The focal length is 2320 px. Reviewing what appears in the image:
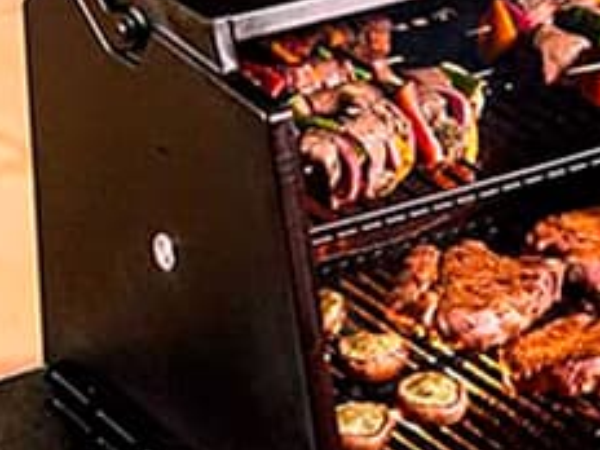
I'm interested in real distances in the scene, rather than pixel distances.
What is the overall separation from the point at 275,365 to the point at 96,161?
12.2 inches

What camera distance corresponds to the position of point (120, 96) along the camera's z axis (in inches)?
81.6

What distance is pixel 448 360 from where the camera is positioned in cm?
234

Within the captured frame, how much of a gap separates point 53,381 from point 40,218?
17 cm

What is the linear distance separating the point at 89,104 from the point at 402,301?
439 millimetres

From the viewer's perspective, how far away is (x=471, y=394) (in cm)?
230

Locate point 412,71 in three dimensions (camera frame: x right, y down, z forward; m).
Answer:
(0.11, -0.15, 2.33)

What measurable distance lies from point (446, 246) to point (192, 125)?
61 centimetres

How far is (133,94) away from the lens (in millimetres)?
2049

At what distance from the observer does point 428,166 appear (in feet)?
7.17

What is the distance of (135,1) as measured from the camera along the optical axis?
6.58ft

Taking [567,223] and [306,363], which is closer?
[306,363]

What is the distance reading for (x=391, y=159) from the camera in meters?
2.15

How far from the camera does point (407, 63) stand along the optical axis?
244cm

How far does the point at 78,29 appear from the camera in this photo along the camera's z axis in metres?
2.11

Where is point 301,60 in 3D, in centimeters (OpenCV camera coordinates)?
(0, -16, 229)

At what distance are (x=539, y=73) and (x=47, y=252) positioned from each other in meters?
0.53

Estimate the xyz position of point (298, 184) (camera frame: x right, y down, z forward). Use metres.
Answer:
(0.00, -0.03, 1.87)

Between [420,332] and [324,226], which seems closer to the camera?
[324,226]

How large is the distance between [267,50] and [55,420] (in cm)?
42
